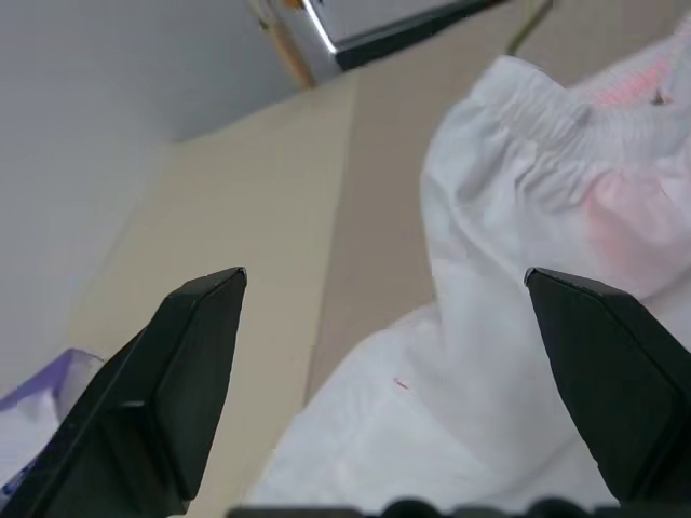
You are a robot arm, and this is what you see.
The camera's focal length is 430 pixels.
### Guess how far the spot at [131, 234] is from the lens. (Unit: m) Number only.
0.611

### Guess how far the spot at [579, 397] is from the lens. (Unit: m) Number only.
0.082

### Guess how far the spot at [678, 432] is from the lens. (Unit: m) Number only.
0.060

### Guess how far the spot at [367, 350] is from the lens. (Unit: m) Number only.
0.274

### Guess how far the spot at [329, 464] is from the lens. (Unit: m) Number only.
0.243

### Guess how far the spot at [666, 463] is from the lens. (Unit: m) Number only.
0.063

